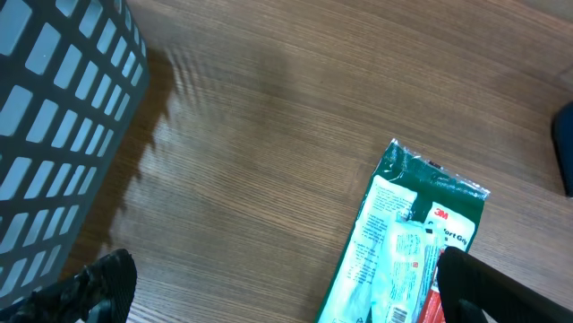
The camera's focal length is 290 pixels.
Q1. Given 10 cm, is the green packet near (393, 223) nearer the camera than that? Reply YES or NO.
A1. NO

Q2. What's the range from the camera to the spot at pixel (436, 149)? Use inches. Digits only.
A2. 13.7

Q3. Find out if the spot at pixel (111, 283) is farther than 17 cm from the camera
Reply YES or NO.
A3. NO

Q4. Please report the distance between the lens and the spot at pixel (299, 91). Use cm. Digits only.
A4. 33.9

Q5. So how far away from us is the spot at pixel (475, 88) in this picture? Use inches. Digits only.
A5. 14.3

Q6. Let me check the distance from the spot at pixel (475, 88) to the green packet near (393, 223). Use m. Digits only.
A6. 0.216

